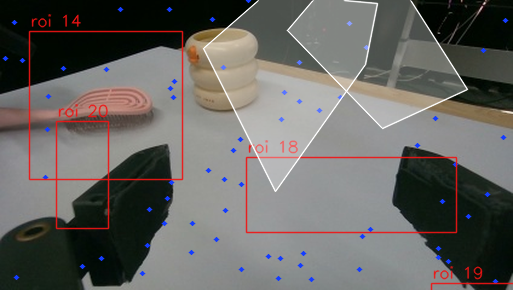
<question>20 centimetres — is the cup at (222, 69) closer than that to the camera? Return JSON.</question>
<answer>{"result": false}</answer>
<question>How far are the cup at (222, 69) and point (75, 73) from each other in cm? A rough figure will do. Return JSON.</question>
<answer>{"result_cm": 38}</answer>
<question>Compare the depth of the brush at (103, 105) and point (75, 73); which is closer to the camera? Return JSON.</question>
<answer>{"result": "brush at (103, 105)"}</answer>
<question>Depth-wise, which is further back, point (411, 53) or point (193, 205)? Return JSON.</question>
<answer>{"result": "point (411, 53)"}</answer>
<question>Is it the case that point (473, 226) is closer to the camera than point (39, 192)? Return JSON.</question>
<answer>{"result": true}</answer>
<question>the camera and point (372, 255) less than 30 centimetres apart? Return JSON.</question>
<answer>{"result": true}</answer>
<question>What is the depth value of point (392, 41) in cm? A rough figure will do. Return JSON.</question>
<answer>{"result_cm": 164}</answer>
